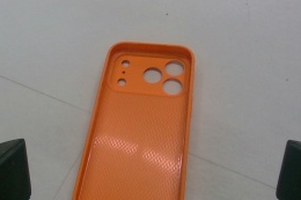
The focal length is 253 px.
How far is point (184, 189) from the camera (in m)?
0.177
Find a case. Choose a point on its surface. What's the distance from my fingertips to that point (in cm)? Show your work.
Where the fingertips would meet: at (149, 149), depth ~ 11.2 cm
Case: at (139, 153), depth ~ 19.4 cm
Ahead = object depth - fingertip depth = 19.4 - 11.2 = 8.2 cm
Right of the fingertips ~ -0.1 cm
Down from the fingertips ~ 0.8 cm
Distance = sqrt(ahead**2 + right**2 + down**2) = sqrt(8.2**2 + (-0.1)**2 + 0.8**2) = 8.2 cm
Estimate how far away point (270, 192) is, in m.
0.175
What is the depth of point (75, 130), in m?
0.207
